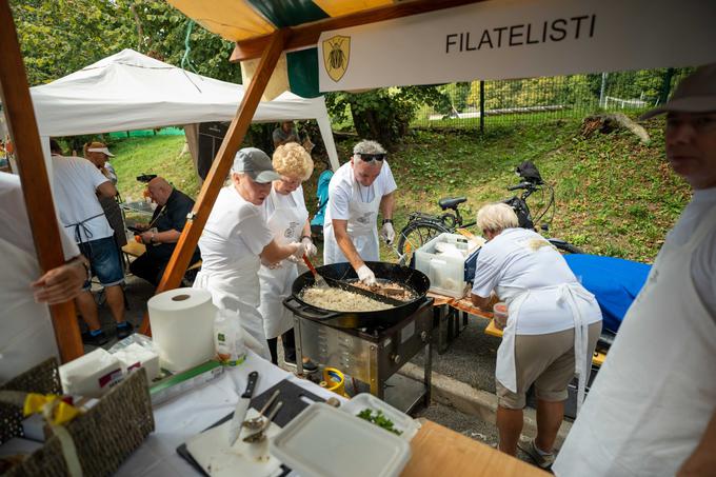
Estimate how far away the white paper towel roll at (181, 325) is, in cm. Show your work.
Edge pixels: (182, 287), (181, 372)
True size ≈ 35.4 cm
Size in pixels = √((182 - 181)² + (372 - 287)²) = 85 px
Focal length ≈ 400 px
Distance from the camera = focal length · true size / size in pixels = 400 · 35.4 / 85 = 166.6 cm
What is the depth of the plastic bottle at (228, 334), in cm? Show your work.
Edge pixels: (225, 308), (233, 366)
True size ≈ 25.4 cm
Size in pixels = √((233 - 225)² + (366 - 308)²) = 59 px
Distance from the camera = focal length · true size / size in pixels = 400 · 25.4 / 59 = 172.2 cm
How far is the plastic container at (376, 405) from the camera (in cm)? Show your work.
Edge pixels: (349, 399), (418, 431)
True size ≈ 24.9 cm
Size in pixels = √((418 - 349)² + (431 - 399)²) = 76 px
Distance from the camera = focal length · true size / size in pixels = 400 · 24.9 / 76 = 131.1 cm
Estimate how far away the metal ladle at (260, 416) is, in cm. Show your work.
Edge pixels: (243, 425), (279, 391)
True size ≈ 16.8 cm
Size in pixels = √((279 - 243)² + (425 - 391)²) = 50 px
Distance from the camera = focal length · true size / size in pixels = 400 · 16.8 / 50 = 134.4 cm
